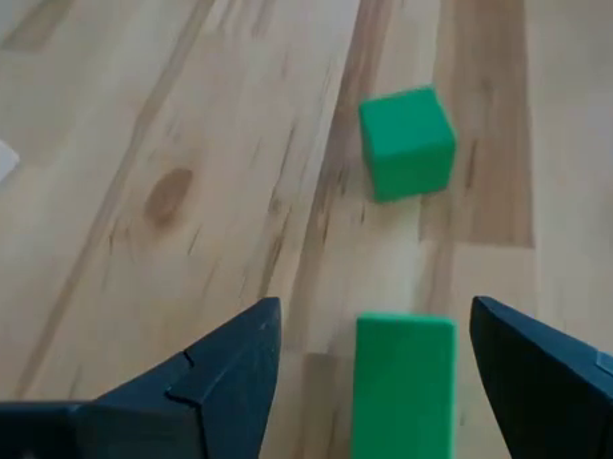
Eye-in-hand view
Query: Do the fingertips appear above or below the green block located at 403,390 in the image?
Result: above
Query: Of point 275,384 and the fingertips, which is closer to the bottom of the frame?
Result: point 275,384
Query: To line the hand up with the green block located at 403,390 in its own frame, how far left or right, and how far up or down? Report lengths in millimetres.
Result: right 8; down 31
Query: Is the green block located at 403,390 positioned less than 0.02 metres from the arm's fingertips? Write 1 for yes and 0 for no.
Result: 0
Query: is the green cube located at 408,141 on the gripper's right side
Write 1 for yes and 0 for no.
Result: 1
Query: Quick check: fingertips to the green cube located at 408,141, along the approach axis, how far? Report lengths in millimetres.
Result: 62
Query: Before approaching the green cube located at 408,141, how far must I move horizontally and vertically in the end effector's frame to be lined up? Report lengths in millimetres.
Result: right 14; up 34
